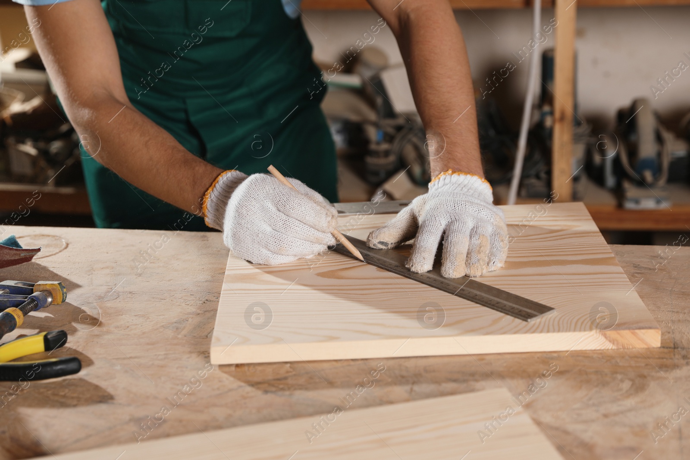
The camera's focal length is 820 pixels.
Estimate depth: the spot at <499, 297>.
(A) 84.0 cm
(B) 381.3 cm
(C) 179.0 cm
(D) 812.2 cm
A
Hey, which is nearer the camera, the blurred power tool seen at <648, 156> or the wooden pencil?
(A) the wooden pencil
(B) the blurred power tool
A
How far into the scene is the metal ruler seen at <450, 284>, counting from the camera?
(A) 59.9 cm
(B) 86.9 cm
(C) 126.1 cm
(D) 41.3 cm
B
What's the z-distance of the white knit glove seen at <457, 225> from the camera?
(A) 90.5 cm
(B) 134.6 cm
A
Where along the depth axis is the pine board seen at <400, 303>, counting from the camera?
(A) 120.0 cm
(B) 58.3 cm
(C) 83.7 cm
C
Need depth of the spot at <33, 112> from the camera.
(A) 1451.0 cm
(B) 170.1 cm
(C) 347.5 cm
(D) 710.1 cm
B
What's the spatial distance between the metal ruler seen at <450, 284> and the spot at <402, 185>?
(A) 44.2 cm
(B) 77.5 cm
B
